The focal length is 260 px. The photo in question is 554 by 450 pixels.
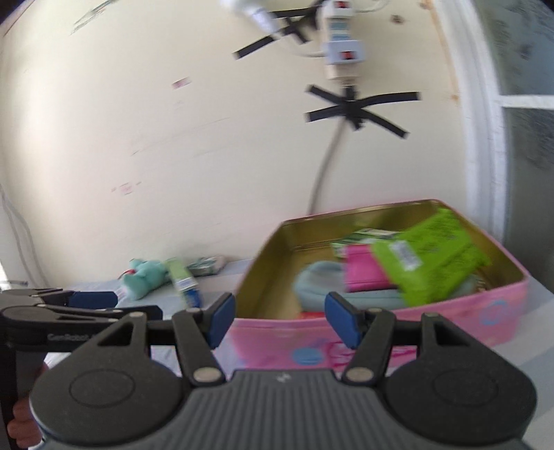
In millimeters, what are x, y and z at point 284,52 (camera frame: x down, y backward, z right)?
(-334, -376, 0)

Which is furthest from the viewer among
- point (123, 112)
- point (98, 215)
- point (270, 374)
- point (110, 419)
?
point (98, 215)

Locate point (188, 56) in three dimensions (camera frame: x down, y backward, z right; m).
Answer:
(-0.345, -0.377, -0.182)

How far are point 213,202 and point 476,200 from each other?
549mm

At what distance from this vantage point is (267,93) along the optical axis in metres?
0.409

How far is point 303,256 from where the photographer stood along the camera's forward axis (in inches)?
18.16

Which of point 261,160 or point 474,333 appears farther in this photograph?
point 261,160

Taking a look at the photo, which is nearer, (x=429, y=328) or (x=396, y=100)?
(x=429, y=328)

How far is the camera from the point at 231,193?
0.482m

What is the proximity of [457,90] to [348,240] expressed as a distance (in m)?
0.394

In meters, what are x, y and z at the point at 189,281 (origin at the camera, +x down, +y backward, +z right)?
(0.069, -0.386, -0.151)

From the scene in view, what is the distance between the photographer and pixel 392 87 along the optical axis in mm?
390

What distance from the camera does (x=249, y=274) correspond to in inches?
11.98

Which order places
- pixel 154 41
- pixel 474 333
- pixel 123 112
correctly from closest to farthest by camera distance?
pixel 474 333 < pixel 154 41 < pixel 123 112

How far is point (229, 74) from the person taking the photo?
0.394 m

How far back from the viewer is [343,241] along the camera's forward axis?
0.429 m

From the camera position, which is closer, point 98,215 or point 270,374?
point 270,374

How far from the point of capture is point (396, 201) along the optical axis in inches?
18.63

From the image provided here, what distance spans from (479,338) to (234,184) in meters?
0.452

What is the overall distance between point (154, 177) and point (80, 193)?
0.801 feet

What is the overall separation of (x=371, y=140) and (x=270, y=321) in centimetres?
37.9

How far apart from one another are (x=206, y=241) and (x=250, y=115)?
270 mm

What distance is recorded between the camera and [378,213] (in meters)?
0.445
